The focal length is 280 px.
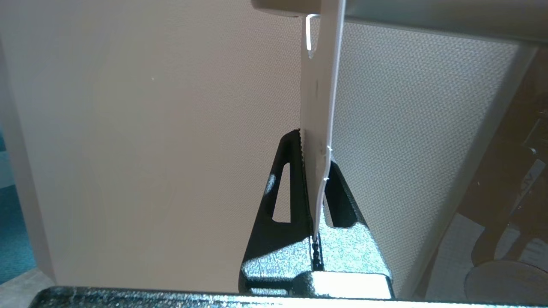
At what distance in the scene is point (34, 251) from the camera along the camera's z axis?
103.7 cm

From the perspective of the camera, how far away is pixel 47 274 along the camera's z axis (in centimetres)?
99.3

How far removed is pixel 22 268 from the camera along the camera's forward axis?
1.059 m
